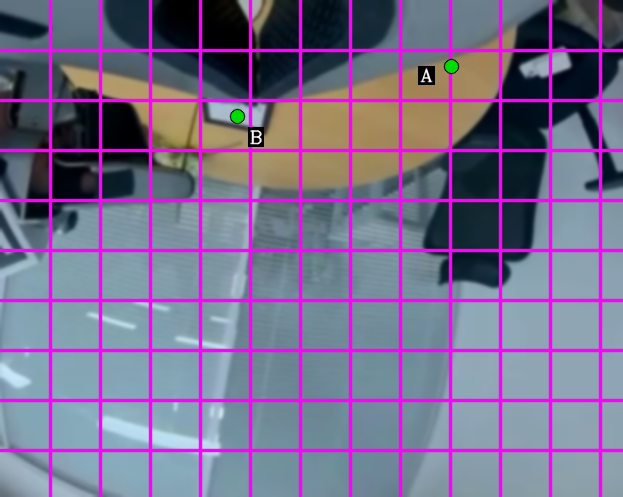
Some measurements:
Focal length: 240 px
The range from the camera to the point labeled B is 44.1cm.
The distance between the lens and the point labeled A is 27.6cm.
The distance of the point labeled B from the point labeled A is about 40.8cm.
